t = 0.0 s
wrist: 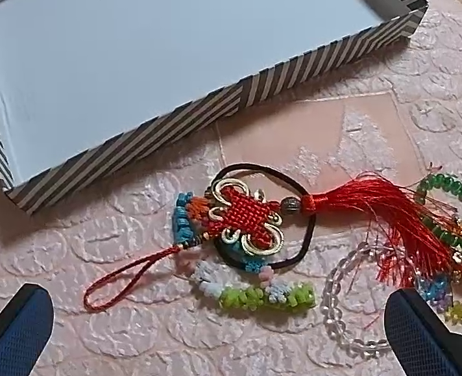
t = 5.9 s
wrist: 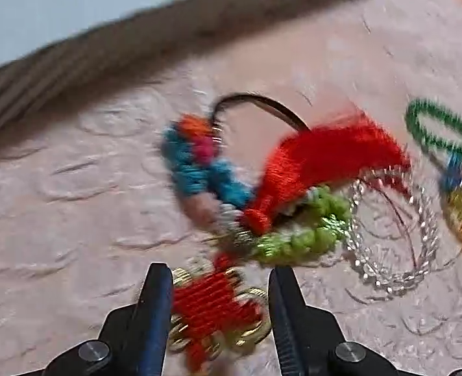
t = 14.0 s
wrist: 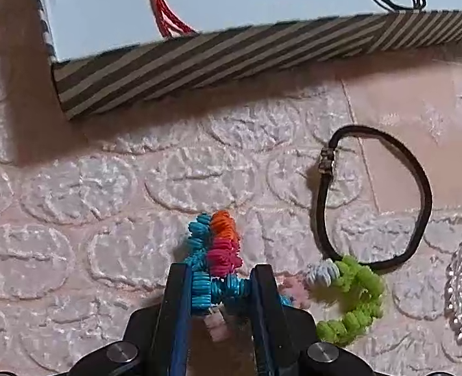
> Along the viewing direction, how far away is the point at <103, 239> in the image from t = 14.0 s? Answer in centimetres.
13.5cm.
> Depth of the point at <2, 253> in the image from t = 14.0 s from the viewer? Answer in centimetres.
12.4cm.
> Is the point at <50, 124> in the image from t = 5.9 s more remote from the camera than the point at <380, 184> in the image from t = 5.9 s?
No.
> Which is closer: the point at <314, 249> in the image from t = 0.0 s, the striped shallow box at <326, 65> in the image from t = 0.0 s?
The point at <314, 249> in the image from t = 0.0 s.
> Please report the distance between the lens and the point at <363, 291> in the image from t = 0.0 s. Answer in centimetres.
21.6cm.
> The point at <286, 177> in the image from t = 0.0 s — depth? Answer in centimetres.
23.9cm.
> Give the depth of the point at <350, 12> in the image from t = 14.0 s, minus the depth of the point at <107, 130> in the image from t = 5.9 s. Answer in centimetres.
4.0cm.
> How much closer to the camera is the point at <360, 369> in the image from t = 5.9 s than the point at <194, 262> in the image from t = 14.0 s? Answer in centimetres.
5.6cm.
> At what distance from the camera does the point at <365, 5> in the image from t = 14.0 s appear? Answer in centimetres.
21.8cm.
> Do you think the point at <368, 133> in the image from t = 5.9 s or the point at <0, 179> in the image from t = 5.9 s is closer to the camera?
The point at <0, 179> in the image from t = 5.9 s.
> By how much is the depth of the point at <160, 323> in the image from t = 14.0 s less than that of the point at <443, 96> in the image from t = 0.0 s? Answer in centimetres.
19.1cm.
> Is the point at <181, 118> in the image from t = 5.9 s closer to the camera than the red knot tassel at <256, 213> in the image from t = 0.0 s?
Yes.
